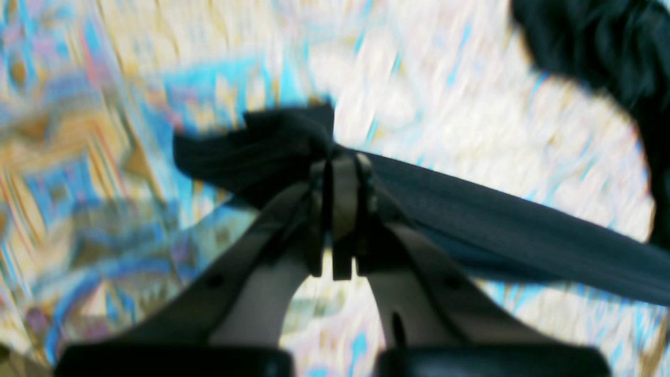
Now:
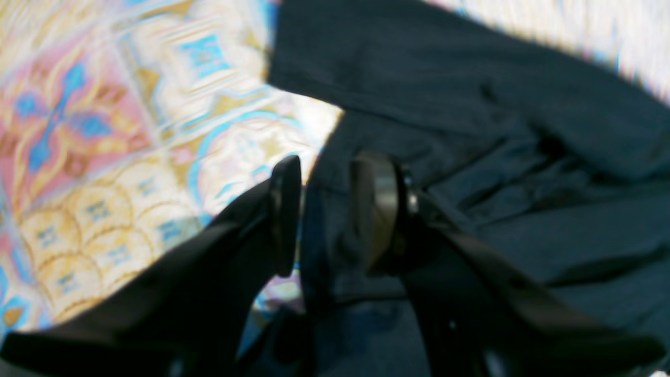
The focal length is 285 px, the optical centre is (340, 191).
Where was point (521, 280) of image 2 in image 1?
on the gripper
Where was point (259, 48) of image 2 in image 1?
out of view
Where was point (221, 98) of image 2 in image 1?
out of view
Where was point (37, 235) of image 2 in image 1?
out of view
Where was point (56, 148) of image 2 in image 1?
out of view
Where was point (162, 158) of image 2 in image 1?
out of view
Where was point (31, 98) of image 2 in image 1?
out of view
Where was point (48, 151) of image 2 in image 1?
out of view
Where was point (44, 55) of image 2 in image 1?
out of view
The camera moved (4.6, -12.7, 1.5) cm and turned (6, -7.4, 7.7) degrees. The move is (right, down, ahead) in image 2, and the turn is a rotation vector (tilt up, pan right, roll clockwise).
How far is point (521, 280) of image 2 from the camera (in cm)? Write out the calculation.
Same point in image 1: it moves with the camera, so can't triangulate
Estimated depth ~ 6.0 cm
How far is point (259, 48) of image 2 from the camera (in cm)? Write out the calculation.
Same point in image 1: out of view, so can't triangulate
Estimated depth ~ 19.8 cm
